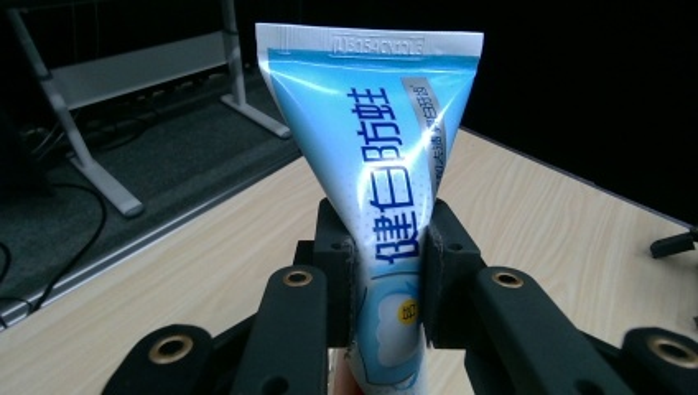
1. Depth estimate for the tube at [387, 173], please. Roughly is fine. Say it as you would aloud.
eighty-six millimetres
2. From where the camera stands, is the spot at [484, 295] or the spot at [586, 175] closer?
the spot at [484, 295]
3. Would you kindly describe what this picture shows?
A black two-jawed gripper holds a blue and white tube with Chinese lettering above a light wood-grain tabletop, with a dark carpeted floor and metal furniture legs behind.
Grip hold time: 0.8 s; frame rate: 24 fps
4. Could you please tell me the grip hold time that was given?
The grip hold time given is 0.8 s.
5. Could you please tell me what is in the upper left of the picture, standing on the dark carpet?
Metal legs of a table or desk
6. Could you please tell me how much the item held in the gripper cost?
Sorry, I can't tell from the photo.
